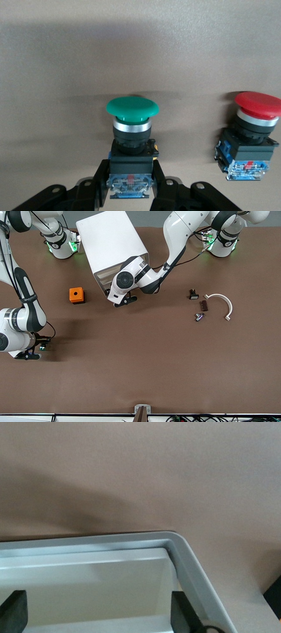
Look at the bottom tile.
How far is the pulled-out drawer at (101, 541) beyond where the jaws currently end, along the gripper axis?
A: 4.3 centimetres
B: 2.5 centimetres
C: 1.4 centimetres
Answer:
A
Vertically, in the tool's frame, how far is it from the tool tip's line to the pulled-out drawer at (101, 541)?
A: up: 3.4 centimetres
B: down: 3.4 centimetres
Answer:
A
